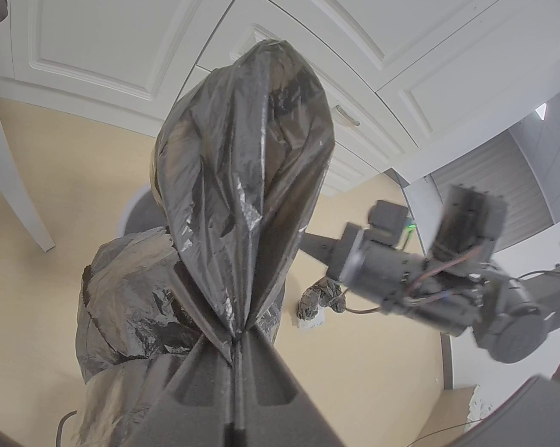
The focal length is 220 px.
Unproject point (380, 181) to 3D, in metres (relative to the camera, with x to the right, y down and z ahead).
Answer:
(0.865, -0.344, 1.831)

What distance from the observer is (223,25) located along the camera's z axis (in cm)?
29.4

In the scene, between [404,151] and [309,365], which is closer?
[309,365]

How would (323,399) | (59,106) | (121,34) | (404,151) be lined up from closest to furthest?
(121,34)
(59,106)
(323,399)
(404,151)

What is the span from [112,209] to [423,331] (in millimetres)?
1956

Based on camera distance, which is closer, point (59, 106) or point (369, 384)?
point (59, 106)

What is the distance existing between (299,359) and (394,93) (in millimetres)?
779

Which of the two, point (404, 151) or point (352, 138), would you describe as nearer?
point (352, 138)

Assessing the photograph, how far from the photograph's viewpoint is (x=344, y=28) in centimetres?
33.7

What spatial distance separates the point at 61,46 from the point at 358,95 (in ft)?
2.23

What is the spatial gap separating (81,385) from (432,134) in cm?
116.7

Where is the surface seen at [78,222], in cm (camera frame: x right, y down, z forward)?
(-40.4, 0.6, 33.3)

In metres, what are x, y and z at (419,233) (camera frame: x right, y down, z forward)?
(1.452, 0.122, 2.169)

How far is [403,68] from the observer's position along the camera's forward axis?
437 millimetres

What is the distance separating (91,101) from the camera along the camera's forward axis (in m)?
0.35

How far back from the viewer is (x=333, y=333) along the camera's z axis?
2.454 feet

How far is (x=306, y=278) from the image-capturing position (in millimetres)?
746

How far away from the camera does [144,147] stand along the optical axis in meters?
0.49

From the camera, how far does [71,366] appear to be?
0.24m

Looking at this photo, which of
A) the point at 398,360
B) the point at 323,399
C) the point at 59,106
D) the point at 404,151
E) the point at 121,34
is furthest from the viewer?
the point at 398,360

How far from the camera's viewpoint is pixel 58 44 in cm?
19.7

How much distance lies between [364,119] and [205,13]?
1.615ft

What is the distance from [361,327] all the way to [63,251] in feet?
3.36
